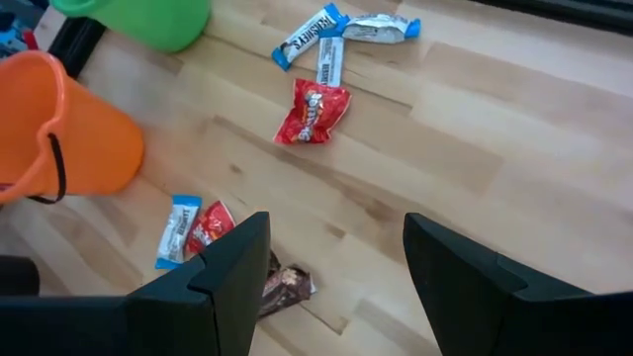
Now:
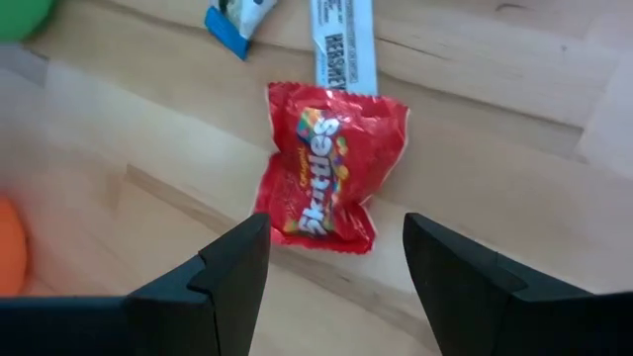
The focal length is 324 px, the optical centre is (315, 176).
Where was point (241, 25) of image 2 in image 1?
[288, 56]
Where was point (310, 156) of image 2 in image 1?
[308, 108]
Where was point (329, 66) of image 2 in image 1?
[322, 76]
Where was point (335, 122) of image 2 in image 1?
[320, 95]
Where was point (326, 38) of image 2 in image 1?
[323, 65]
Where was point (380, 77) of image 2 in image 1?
[342, 82]
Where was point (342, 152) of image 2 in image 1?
[321, 105]
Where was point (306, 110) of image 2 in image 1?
[310, 90]
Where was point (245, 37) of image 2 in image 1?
[289, 61]
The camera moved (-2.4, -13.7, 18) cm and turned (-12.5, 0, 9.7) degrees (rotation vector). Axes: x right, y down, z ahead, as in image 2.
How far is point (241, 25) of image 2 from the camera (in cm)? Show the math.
Match in image 1: (288, 56)
Lens distortion: small
Without the rotation = (288, 56) rotated by (12.5, 0, -9.7) degrees = (256, -25)
Shift in y = -25 − 25 = -50 px
Pixels from centre = -25 − 176 = -201 px
Depth = (focal length × move down − pixels from centre × move ahead) / shift = (324 × (-13.7) − (-201) × 18) / (-50) = (-4438.8 − (-3618)) / (-50) = -820.8 / (-50) = 16.4 cm
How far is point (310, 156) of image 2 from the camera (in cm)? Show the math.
Match in image 1: (308, 108)
Lens distortion: small
Without the rotation = (308, 108) rotated by (12.5, 0, -9.7) degrees = (289, 32)
Shift in y = 32 − 156 = -124 px
Pixels from centre = 32 − 176 = -144 px
Depth = (focal length × move down − pixels from centre × move ahead) / shift = (324 × (-13.7) − (-144) × 18) / (-124) = (-4438.8 − (-2592)) / (-124) = -1846.8 / (-124) = 14.9 cm
